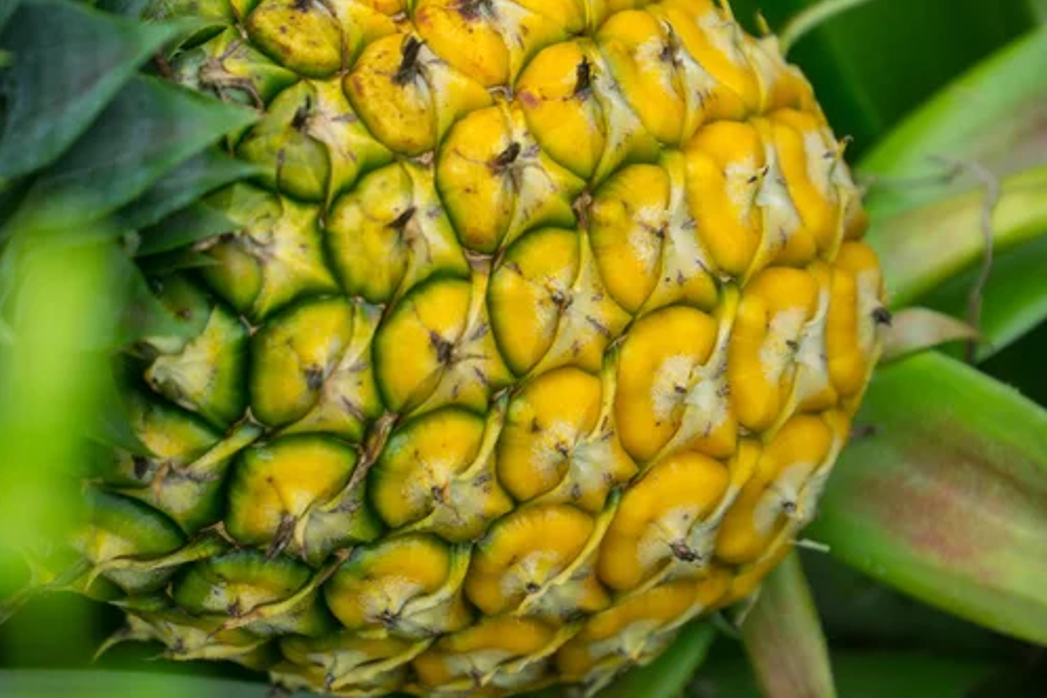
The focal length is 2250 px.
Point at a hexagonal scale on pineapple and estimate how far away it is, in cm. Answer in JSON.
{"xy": [768, 343], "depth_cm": 36.3}
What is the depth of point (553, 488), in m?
0.353
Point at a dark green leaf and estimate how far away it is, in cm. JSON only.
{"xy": [131, 150], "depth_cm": 31.8}
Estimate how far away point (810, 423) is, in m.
0.375
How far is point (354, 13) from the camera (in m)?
0.350
